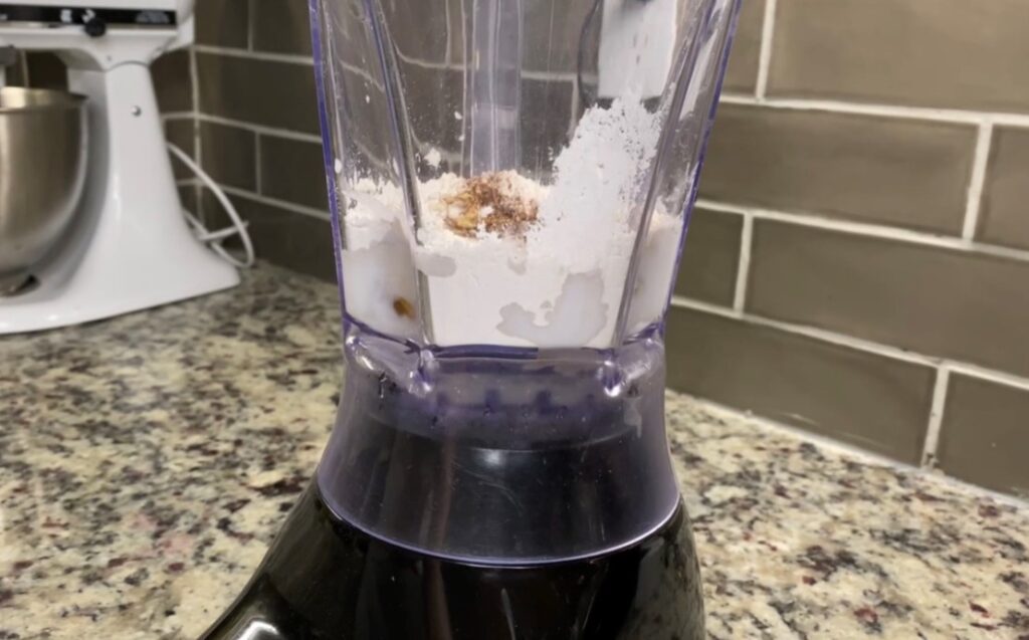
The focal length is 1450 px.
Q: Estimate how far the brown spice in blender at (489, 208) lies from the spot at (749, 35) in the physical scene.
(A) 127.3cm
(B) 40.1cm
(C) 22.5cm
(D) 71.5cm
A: (C)
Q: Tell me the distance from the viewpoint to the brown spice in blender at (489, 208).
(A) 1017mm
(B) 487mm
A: (B)
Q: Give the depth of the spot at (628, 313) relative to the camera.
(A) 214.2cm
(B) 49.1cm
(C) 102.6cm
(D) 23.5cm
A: (B)
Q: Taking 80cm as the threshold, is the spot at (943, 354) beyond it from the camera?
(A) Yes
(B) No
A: (B)
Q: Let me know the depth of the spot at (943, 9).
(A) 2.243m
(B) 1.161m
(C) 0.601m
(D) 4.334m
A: (C)
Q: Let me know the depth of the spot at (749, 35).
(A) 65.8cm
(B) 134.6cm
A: (A)
